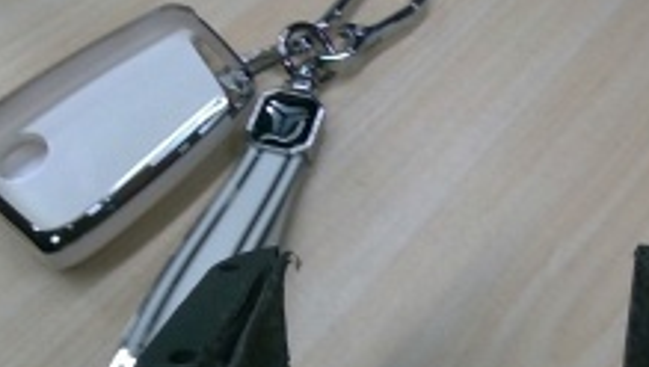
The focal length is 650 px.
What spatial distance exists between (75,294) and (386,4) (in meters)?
0.12

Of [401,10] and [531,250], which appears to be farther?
[401,10]

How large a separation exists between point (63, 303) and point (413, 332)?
0.08m

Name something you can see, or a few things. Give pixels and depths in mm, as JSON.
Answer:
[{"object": "fob", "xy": [99, 137], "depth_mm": 157}]

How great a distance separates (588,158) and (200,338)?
123 millimetres

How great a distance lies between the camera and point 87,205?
14.9cm

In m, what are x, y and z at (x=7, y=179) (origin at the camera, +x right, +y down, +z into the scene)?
(-0.070, 0.000, 0.154)

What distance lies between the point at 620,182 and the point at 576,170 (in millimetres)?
12

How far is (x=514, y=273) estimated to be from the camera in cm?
14.6

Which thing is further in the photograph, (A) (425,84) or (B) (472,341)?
(A) (425,84)

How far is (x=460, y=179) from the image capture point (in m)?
0.16

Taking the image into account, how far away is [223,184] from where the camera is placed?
0.16 meters

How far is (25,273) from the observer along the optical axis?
153 millimetres

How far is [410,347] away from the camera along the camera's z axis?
0.14m

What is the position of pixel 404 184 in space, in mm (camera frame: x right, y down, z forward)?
(20, 0, 160)

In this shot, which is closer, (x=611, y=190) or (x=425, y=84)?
(x=611, y=190)

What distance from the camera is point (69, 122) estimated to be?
15.9 centimetres

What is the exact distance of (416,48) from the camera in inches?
7.22
